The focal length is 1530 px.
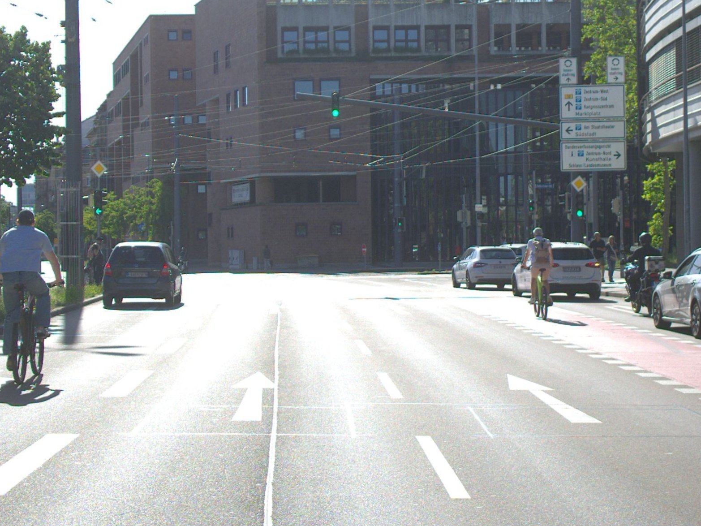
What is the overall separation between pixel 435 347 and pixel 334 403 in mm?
7910

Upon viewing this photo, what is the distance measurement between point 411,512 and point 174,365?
10.1 meters

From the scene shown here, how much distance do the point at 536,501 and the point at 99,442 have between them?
3.92m

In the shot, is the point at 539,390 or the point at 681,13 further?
the point at 681,13

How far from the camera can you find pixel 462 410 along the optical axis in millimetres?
14140

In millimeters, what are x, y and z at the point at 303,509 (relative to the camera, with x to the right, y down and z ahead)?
(-276, 1425, 8954)

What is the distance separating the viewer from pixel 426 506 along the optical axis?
9.04 meters

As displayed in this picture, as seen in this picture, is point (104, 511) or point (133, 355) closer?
point (104, 511)

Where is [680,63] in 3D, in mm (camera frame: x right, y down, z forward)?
(10051, -6029, 46720)

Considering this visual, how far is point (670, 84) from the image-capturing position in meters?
48.8

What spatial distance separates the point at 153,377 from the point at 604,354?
7.01m

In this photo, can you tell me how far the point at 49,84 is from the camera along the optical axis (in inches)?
1267

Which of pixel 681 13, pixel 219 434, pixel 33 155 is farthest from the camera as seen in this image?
pixel 681 13

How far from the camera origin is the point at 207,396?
49.7 ft

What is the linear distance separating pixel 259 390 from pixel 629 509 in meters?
7.28

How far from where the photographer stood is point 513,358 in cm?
2062

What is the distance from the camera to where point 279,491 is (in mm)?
9567

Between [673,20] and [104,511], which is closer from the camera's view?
[104,511]

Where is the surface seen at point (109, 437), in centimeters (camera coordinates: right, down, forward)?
(-189, 135, 1203)

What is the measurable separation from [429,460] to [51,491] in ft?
9.14

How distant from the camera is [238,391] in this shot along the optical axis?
15.8 meters

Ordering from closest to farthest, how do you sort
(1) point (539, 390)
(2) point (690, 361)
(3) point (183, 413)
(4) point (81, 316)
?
1. (3) point (183, 413)
2. (1) point (539, 390)
3. (2) point (690, 361)
4. (4) point (81, 316)

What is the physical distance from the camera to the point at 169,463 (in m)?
10.6
